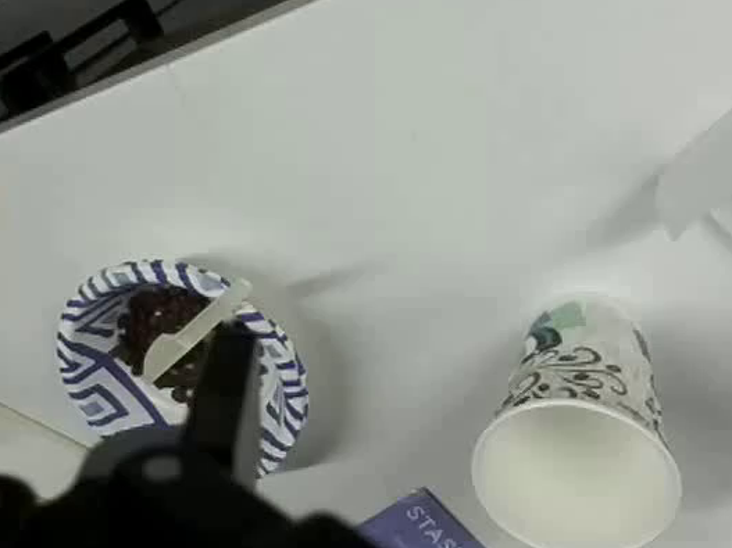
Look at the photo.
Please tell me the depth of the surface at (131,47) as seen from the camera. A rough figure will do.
0.80 meters.
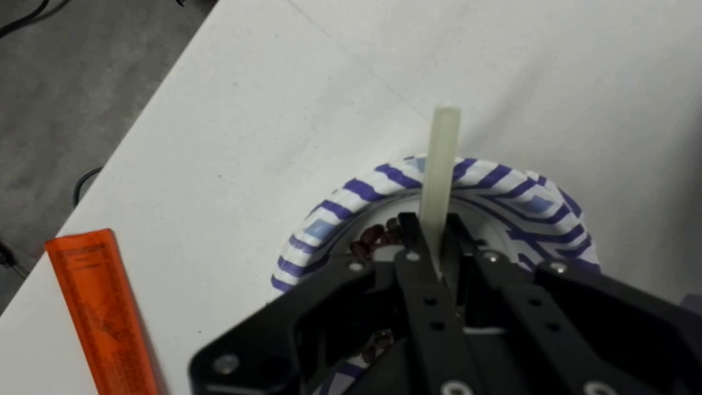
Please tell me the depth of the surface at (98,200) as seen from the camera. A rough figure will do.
0.19 meters.
